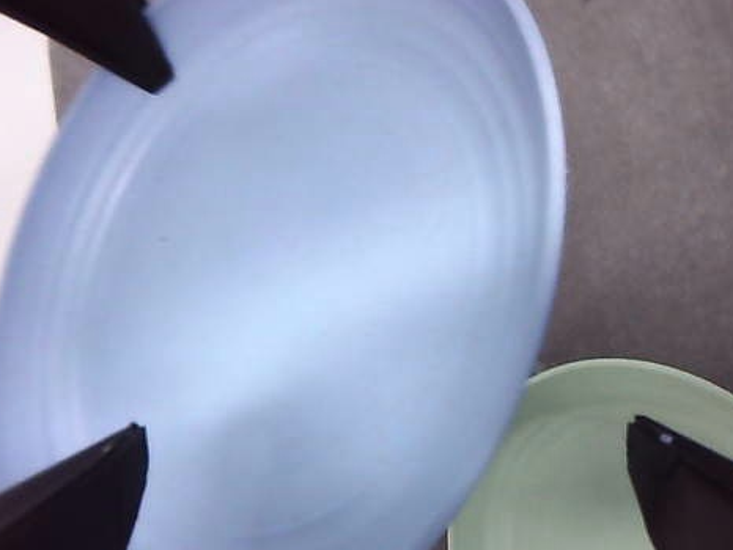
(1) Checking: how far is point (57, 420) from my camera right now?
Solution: 20.5 centimetres
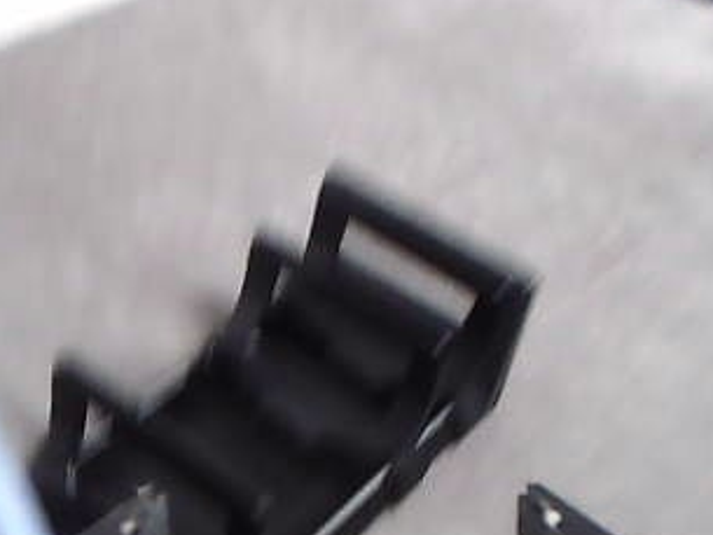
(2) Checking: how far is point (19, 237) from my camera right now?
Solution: 56.7 centimetres
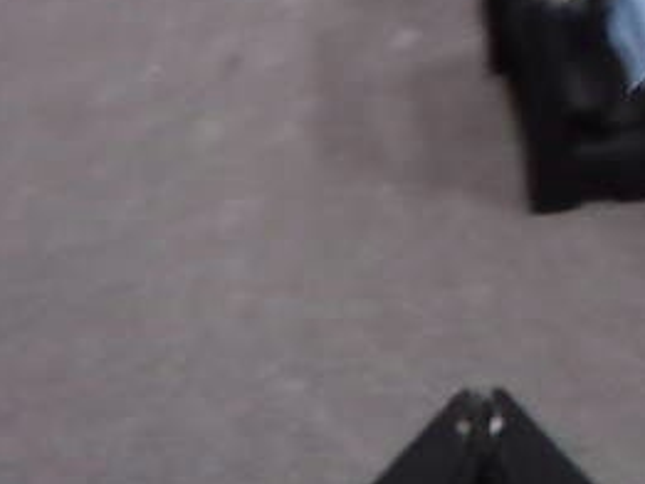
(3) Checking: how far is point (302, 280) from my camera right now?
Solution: 35.3 centimetres
